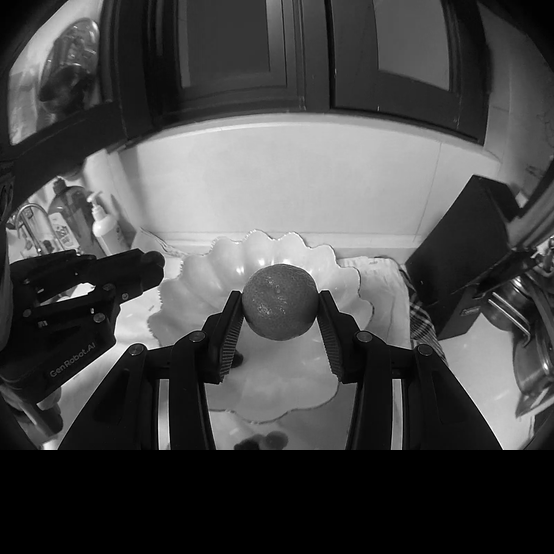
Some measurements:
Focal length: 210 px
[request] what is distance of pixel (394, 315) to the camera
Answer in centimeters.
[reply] 26.8
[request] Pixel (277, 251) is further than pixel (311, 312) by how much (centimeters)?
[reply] 24.1
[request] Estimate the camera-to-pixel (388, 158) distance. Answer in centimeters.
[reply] 26.9
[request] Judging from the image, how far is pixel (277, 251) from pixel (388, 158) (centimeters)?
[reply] 22.7
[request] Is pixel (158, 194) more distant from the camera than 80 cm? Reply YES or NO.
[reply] NO
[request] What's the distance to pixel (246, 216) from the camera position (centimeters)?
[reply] 35.3
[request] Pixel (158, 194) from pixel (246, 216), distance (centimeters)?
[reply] 16.8
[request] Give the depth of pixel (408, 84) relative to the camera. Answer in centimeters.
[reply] 23.8
